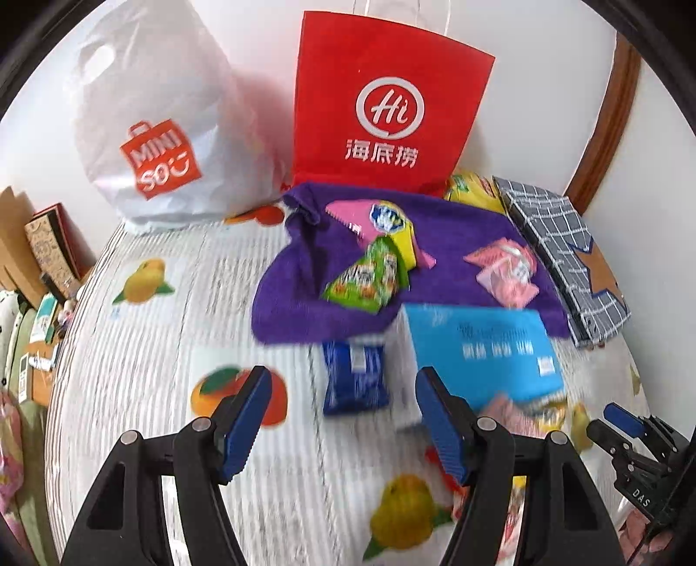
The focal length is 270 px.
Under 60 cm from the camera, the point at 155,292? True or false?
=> True
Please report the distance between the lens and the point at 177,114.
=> About 17.6 cm
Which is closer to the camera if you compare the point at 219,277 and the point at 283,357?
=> The point at 283,357
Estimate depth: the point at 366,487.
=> About 16.3 cm
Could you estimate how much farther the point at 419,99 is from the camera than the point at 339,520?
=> About 9.6 cm
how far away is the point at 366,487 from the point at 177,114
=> About 36.8 cm
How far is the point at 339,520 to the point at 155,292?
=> About 27.6 cm
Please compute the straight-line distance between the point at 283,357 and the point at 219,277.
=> About 11.6 cm
